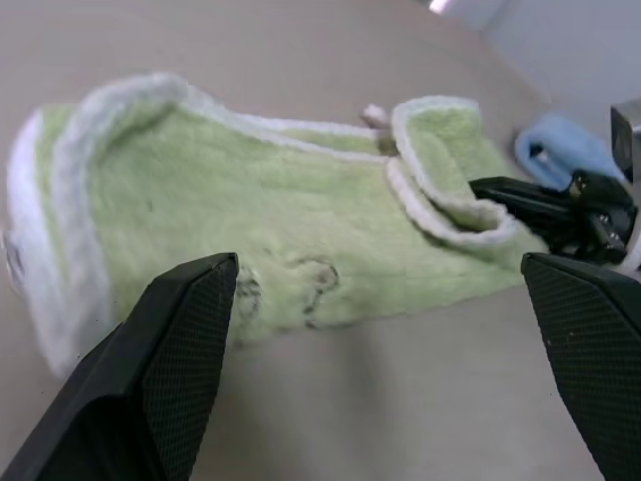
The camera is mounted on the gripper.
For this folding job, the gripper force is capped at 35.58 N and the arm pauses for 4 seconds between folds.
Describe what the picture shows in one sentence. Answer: A light green cloth with white edging lies partly folded on a greyish-beige surface, with a black mechanical gripper at its far end, a blue item behind it and two dark jaws in the foreground.
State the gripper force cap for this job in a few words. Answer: 35.58 N
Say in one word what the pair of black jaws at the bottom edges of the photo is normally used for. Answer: Gripping
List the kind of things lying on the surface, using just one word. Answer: Towels
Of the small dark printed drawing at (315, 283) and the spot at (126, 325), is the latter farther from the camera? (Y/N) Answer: N.
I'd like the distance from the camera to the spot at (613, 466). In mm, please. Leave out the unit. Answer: 70
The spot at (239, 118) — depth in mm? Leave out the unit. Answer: 206
